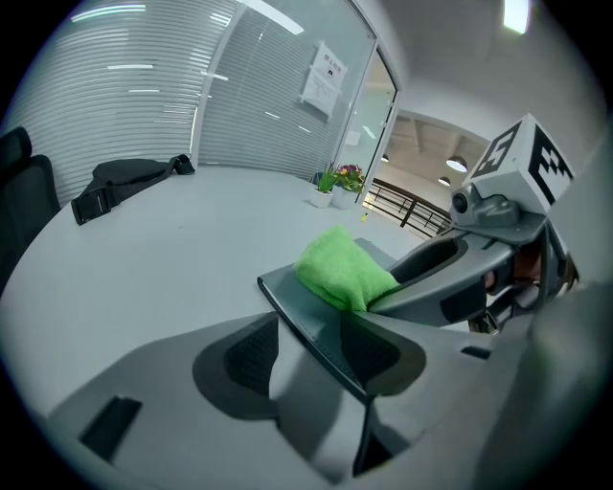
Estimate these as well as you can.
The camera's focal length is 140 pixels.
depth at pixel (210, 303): 10 cm
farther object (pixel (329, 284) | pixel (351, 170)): Pixel (351, 170)
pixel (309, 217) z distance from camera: 32 cm
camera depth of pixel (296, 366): 8 cm
